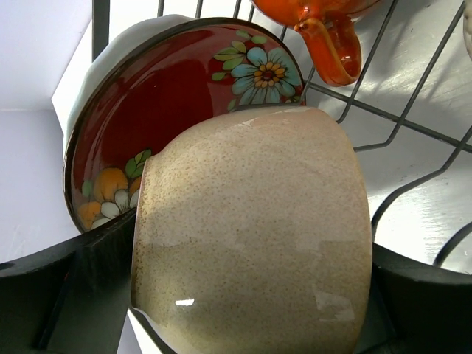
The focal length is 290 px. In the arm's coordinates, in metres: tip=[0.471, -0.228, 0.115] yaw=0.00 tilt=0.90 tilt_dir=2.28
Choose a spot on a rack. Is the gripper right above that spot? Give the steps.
Rack: pixel (414, 125)
Where the gripper would land: (310, 178)
Offset right in the image: about 0.065 m
Offset up in the image: about 0.044 m
Image right, in the arm's axes = (cos(yaw), sin(yaw)) = (cos(0.00), sin(0.00)) = (1.000, 0.000)
Image up, in the arm's axes = (-sin(yaw), cos(yaw)) = (0.000, 1.000)
Move = offset right * image right + offset up * image up = 0.065 * (1.000, 0.000) + 0.044 * (0.000, 1.000) = (0.065, 0.044) m
Goal = tip + move = (0.471, -0.228) + (0.065, 0.044) = (0.536, -0.184) m
Distance to move = sqrt(0.065^2 + 0.044^2) = 0.078 m
Lined up (within 0.02 m)? 0.078 >= 0.02, so no
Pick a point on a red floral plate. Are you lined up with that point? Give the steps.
Red floral plate: pixel (178, 110)
Where the gripper would land: (310, 178)
Offset right in the image: about -0.031 m
Offset up in the image: about 0.052 m
Image right, in the arm's axes = (cos(yaw), sin(yaw)) = (cos(0.00), sin(0.00)) = (1.000, 0.000)
Image up, in the arm's axes = (-sin(yaw), cos(yaw)) = (0.000, 1.000)
Move = offset right * image right + offset up * image up = -0.031 * (1.000, 0.000) + 0.052 * (0.000, 1.000) = (-0.031, 0.052) m
Goal = tip + move = (0.471, -0.228) + (-0.031, 0.052) = (0.440, -0.176) m
Distance to move = sqrt((-0.031)^2 + 0.052^2) = 0.061 m
Lined up (within 0.02 m)? 0.061 >= 0.02, so no
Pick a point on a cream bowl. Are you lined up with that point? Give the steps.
Cream bowl: pixel (251, 237)
Where the gripper would land: (310, 178)
Offset right in the image: about 0.052 m (measured parallel to the ground, though from here the point appears left of the landing spot)
Offset up in the image: about 0.020 m (measured parallel to the ground, though from here the point appears below the landing spot)
Image right, in the arm's axes = (cos(yaw), sin(yaw)) = (cos(0.00), sin(0.00)) = (1.000, 0.000)
Image up, in the arm's axes = (-sin(yaw), cos(yaw)) = (0.000, 1.000)
Move = offset right * image right + offset up * image up = 0.052 * (1.000, 0.000) + 0.020 * (0.000, 1.000) = (0.052, 0.020) m
Goal = tip + move = (0.471, -0.228) + (0.052, 0.020) = (0.523, -0.208) m
Distance to move = sqrt(0.052^2 + 0.020^2) = 0.056 m
Lined up (within 0.02 m)? 0.056 >= 0.02, so no
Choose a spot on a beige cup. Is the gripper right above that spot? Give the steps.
Beige cup: pixel (251, 221)
Where the gripper would land: (310, 178)
Offset right in the image: about 0.051 m (measured parallel to the ground, though from here the point appears left of the landing spot)
Offset up in the image: about 0.024 m (measured parallel to the ground, though from here the point appears below the landing spot)
Image right, in the arm's axes = (cos(yaw), sin(yaw)) = (cos(0.00), sin(0.00)) = (1.000, 0.000)
Image up, in the arm's axes = (-sin(yaw), cos(yaw)) = (0.000, 1.000)
Move = offset right * image right + offset up * image up = 0.051 * (1.000, 0.000) + 0.024 * (0.000, 1.000) = (0.051, 0.024) m
Goal = tip + move = (0.471, -0.228) + (0.051, 0.024) = (0.522, -0.204) m
Distance to move = sqrt(0.051^2 + 0.024^2) = 0.056 m
Lined up (within 0.02 m)? 0.056 >= 0.02, so no
